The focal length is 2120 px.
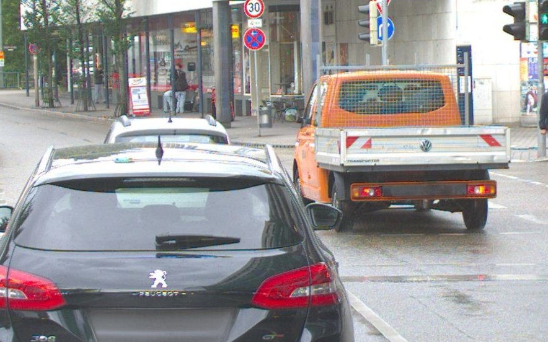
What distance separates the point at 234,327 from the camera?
28.8ft

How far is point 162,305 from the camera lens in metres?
8.83

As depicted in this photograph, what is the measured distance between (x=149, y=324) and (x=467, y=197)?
1579cm

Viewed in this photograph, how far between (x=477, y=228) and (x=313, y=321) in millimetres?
17140

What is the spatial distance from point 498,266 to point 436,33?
3791cm

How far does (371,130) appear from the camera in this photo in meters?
24.2

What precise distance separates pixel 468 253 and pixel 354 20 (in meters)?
43.7

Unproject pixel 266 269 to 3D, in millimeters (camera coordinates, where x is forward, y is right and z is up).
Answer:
(8915, -32, -412)

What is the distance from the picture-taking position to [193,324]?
8.85 meters

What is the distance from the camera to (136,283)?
29.3 feet

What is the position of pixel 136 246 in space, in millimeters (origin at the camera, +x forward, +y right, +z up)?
(8957, -581, -315)

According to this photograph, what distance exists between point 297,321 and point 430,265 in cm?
1207

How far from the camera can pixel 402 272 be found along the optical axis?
20.4m

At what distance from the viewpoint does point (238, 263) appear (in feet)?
29.2

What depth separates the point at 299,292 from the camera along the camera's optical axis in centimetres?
897

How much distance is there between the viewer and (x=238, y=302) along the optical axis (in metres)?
8.91

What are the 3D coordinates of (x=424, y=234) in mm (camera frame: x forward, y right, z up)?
(25083, 1776, -743)
